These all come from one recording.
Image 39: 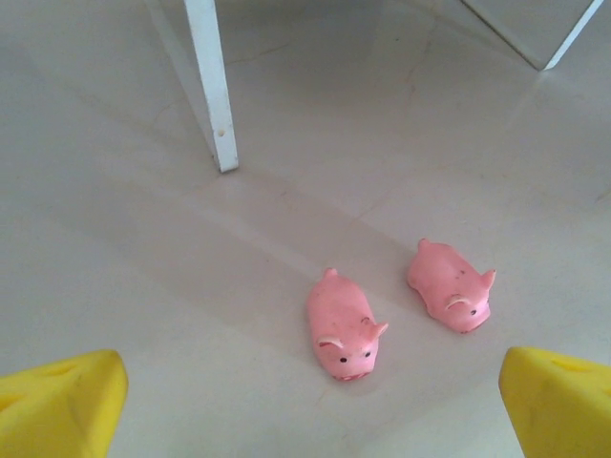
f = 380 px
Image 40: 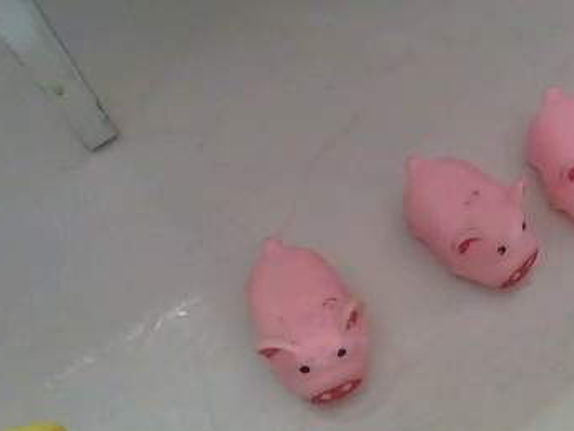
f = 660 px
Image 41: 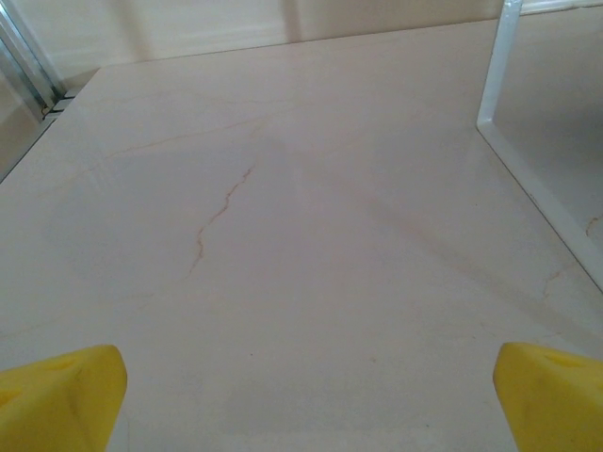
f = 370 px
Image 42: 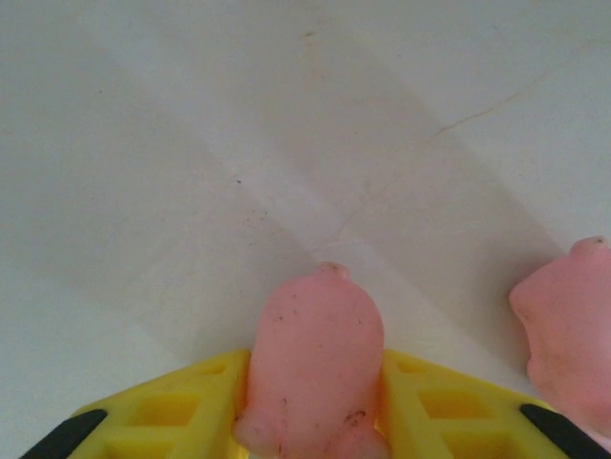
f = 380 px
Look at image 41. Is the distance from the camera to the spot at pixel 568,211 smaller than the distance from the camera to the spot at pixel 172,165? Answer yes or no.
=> yes
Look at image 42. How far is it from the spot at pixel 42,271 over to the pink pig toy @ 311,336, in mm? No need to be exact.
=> Best guess: 76 mm.
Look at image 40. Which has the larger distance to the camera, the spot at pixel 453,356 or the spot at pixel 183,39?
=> The spot at pixel 183,39 is further away.
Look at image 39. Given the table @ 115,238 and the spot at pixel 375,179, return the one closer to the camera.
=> I'd say the table @ 115,238.
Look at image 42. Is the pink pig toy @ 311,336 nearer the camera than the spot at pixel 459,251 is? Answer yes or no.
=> yes
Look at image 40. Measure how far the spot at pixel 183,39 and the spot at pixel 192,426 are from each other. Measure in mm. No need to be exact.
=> Straight line: 163 mm.
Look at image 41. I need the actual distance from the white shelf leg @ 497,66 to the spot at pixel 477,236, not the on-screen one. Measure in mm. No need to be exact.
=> 116 mm or so.
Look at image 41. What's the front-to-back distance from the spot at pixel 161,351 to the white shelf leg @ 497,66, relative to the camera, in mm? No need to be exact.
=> 56 mm behind.
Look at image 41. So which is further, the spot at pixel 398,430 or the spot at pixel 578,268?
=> My answer is the spot at pixel 578,268.
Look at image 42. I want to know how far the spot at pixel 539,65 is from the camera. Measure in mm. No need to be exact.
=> Its depth is about 104 mm.
